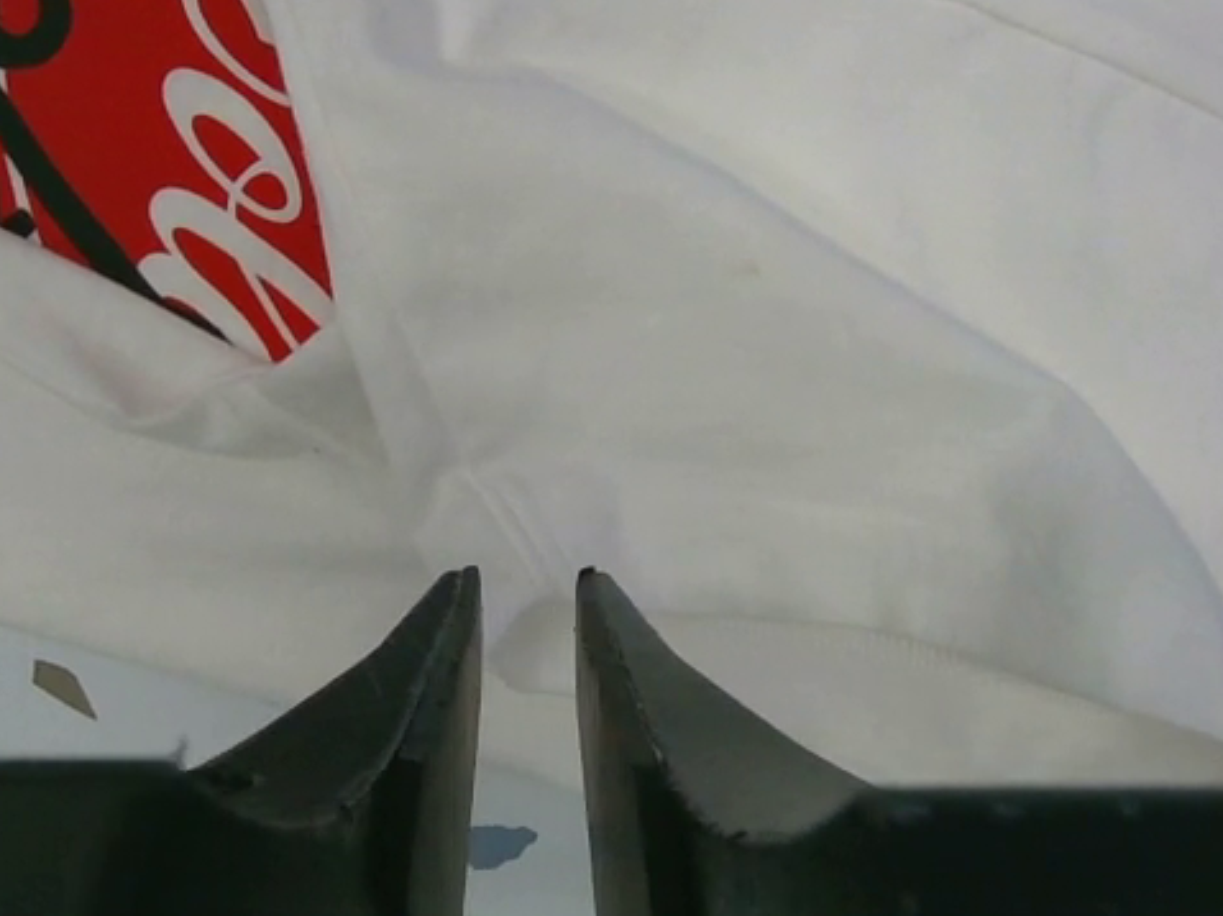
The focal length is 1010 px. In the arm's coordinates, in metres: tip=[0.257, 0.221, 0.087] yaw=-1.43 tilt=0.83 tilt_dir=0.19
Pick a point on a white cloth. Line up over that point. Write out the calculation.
White cloth: at (756, 182)
Going straight down, the gripper lands at: (549, 543)
Offset right in the picture ≈ 0.044 m
Offset up in the picture ≈ 0.077 m
Picture right, in the arm's axes = (cos(yaw), sin(yaw)) = (cos(-1.43), sin(-1.43)) = (0.140, -0.990)
Picture up, in the arm's axes = (-sin(yaw), cos(yaw)) = (0.990, 0.140)
Move = offset right × picture right + offset up × picture up = 0.044 × (0.140, -0.990) + 0.077 × (0.990, 0.140) = (0.082, -0.033) m
Target = tip + move = (0.257, 0.221) + (0.082, -0.033) = (0.339, 0.188) m
Length of the move = √(0.082² + (-0.033)²) = 0.088 m
Already lined up (within 0.02 m)? 0.088 ≥ 0.02, so no
